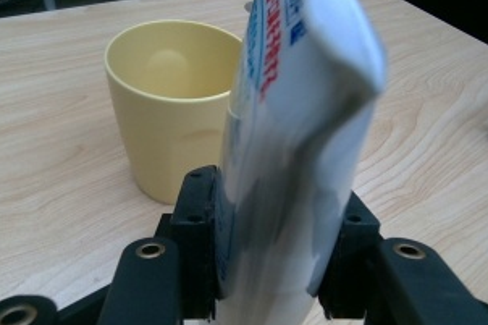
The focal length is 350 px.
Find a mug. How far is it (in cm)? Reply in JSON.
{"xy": [165, 102], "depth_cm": 17.6}
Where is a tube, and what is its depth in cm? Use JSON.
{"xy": [302, 118], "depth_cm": 5.6}
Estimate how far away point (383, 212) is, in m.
0.275
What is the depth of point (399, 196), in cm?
28.8
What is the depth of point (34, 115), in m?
0.300
